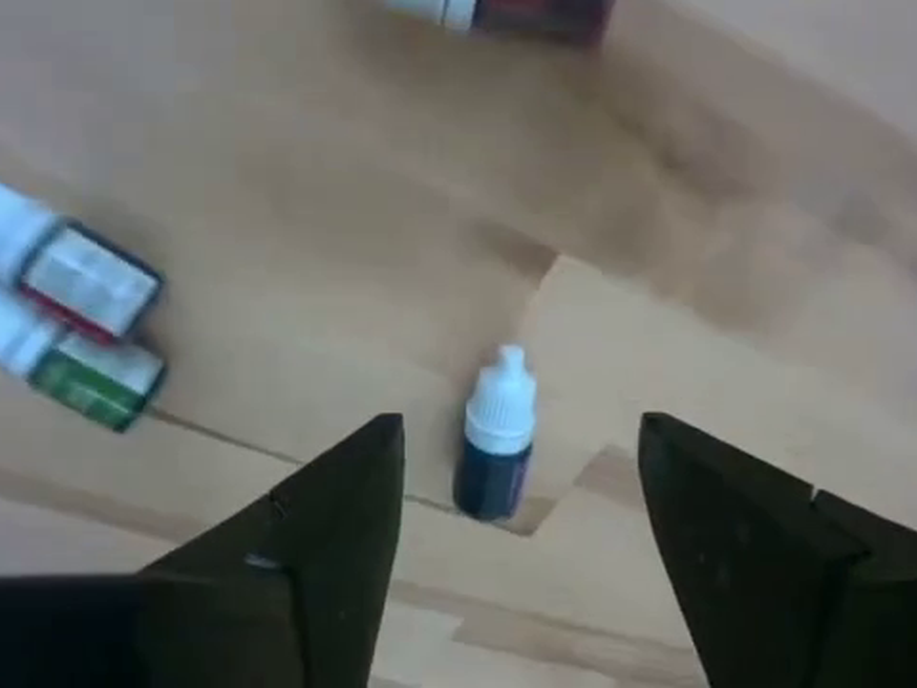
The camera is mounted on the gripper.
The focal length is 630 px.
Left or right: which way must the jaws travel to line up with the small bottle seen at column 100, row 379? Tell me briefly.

Left, I think.

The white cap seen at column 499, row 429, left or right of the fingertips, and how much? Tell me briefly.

Approximately 5 millimeters left.

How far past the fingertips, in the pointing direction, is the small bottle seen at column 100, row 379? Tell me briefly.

Approx. 29 millimeters.

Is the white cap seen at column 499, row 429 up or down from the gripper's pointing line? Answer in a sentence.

You'd move down.

